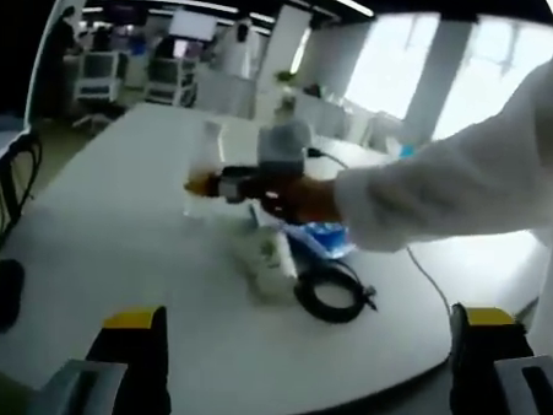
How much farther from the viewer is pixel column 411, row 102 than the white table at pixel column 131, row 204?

2478 mm.

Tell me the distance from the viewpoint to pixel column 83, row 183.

424 mm.

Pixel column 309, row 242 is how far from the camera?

409 mm.

